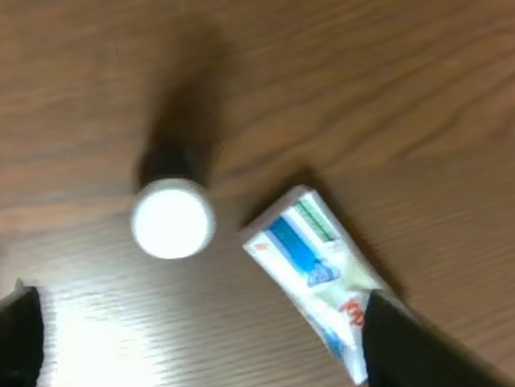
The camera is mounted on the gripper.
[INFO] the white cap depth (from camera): 7.2 inches.
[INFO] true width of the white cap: 1.2 inches.
